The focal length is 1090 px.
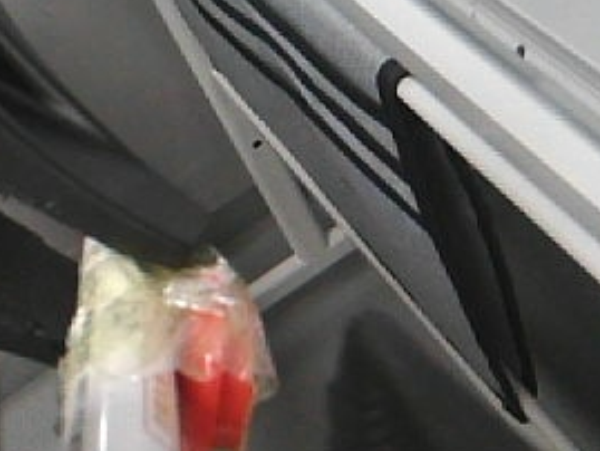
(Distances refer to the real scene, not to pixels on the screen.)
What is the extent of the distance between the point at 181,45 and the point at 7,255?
2.641 feet

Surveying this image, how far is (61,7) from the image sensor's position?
96.7 cm

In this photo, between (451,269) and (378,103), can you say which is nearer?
(378,103)

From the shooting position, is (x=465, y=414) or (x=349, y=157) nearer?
(x=465, y=414)

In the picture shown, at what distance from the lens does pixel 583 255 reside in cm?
36.4

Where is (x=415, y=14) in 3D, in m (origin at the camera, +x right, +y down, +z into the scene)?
(0.039, -0.070, 0.365)

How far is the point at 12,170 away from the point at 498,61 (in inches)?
7.78

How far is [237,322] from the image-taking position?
16.5 cm

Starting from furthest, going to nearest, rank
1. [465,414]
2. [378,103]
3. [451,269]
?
[451,269] > [378,103] > [465,414]

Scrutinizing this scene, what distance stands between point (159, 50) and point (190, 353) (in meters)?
0.905

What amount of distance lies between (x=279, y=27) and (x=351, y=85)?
68 millimetres

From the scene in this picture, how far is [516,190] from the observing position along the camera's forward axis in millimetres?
385

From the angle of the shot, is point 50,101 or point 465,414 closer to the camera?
point 465,414

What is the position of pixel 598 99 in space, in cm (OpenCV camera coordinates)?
(7.0, -3.0, 26.9)

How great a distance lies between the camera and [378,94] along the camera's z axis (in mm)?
462

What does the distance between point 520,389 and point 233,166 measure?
23.09 inches

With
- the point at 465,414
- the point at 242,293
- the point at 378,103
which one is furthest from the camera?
the point at 378,103

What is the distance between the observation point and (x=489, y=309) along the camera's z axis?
58.2cm

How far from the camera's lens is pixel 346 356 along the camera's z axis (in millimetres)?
108

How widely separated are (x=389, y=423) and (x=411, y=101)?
0.348m

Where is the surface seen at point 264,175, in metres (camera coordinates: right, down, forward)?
(-0.037, -0.052, 1.143)

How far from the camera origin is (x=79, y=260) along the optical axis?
0.188 metres

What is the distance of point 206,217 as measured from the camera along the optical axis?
17.5 cm
